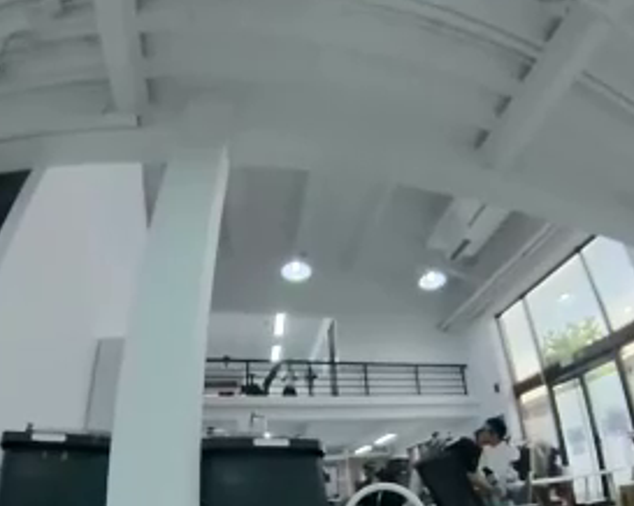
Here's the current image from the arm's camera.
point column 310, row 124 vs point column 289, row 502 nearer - point column 289, row 502
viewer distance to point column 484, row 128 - 2.0 m
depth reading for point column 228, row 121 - 1.7 m
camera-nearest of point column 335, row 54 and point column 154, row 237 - point column 154, row 237
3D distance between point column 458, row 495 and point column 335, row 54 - 2.3 m
